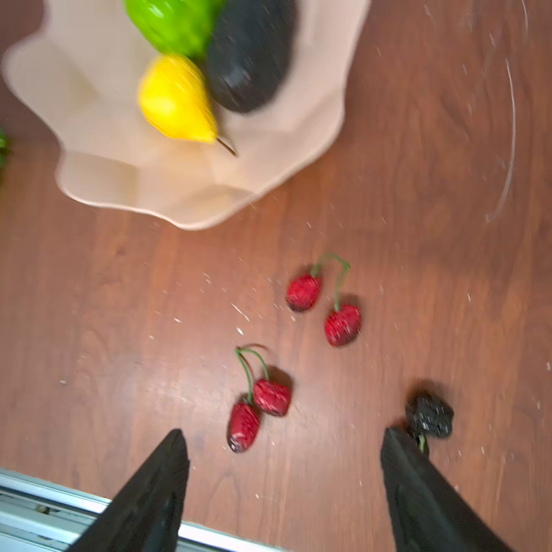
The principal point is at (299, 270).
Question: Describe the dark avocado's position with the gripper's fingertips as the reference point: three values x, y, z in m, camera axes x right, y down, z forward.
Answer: (-0.021, -0.192, 0.111)

